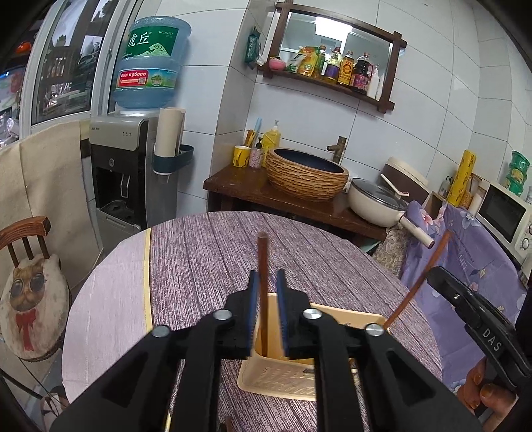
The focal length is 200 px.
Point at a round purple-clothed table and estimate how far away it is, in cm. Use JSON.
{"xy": [199, 253], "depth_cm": 42.9}
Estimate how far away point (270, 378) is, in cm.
15.9
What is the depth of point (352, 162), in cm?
106.7
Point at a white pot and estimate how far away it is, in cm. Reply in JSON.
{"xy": [372, 201], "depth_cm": 70.8}
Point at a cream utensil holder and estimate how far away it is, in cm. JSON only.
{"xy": [283, 382], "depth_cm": 16.4}
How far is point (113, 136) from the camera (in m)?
0.511
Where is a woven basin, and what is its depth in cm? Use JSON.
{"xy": [306, 173], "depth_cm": 73.2}
